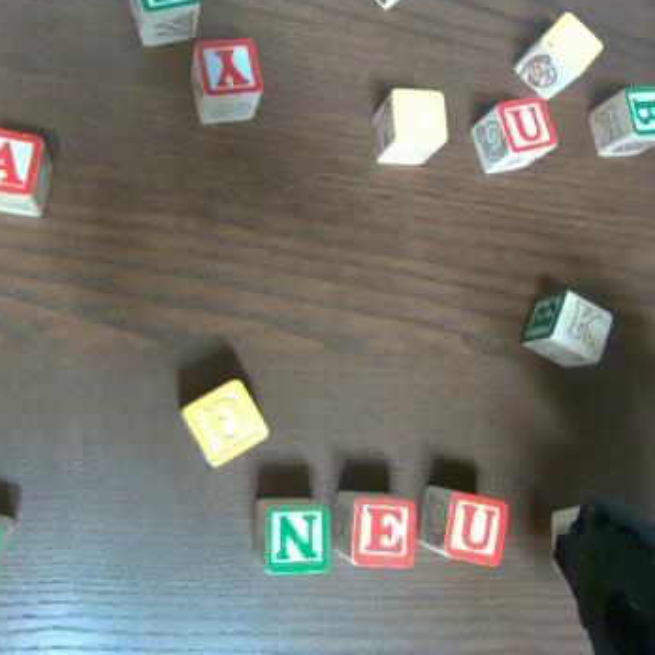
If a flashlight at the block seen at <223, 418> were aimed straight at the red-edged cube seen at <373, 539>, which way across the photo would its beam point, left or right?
Right.
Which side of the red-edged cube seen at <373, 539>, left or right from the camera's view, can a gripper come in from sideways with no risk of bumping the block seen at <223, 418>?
Right.
